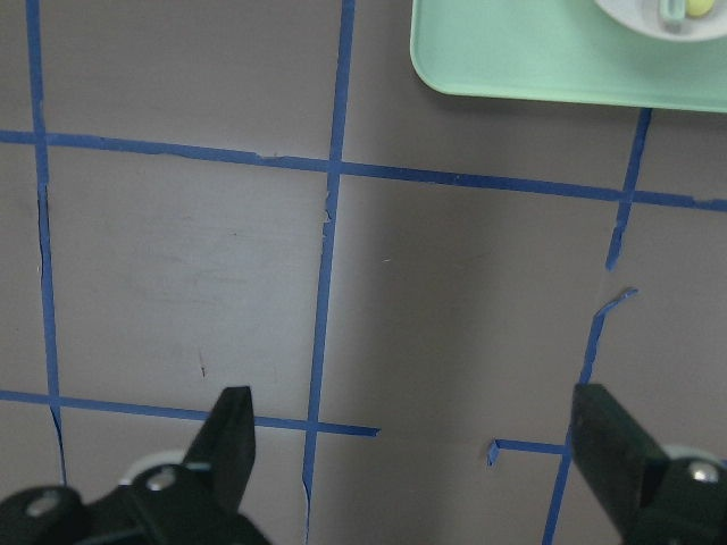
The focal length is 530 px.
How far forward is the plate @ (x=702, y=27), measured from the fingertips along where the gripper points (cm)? approximately 27.6cm
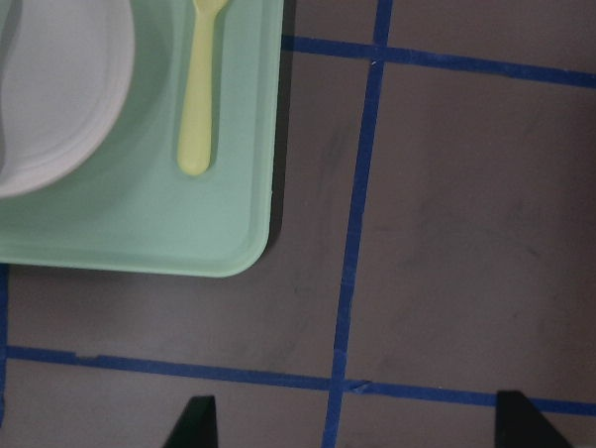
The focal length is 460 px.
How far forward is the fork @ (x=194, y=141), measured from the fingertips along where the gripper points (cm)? approximately 16.0cm
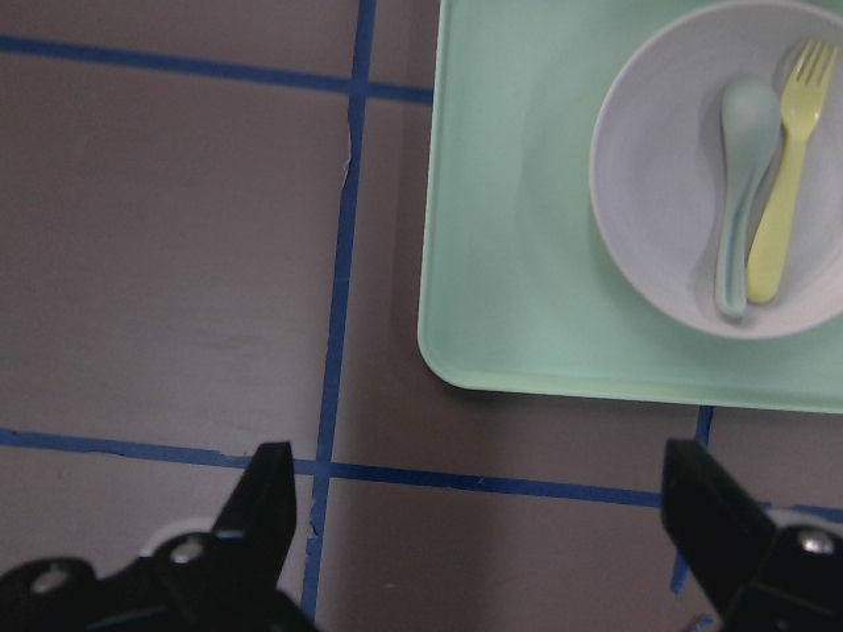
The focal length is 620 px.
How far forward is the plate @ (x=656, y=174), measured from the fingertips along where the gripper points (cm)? approximately 23.8cm
